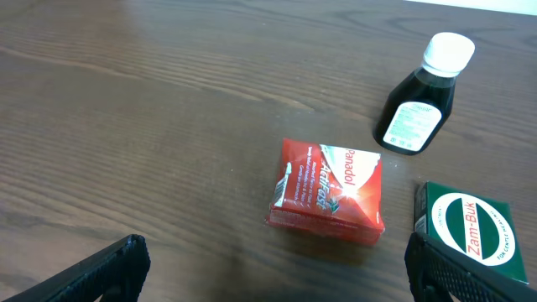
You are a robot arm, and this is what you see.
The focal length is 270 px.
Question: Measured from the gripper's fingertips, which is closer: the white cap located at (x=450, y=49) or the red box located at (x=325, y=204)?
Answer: red box

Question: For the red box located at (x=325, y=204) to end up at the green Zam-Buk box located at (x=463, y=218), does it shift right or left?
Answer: right

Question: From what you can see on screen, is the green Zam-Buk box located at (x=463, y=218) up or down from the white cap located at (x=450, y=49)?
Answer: down

